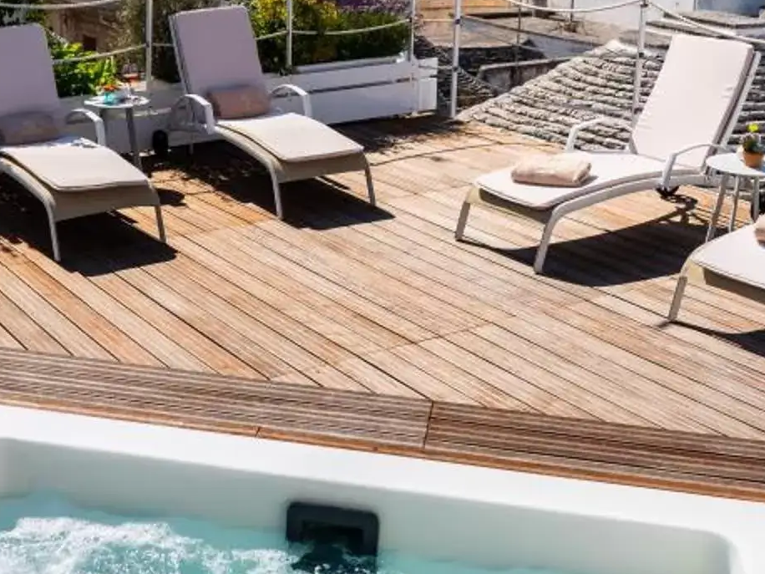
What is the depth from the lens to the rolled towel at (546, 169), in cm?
580.1
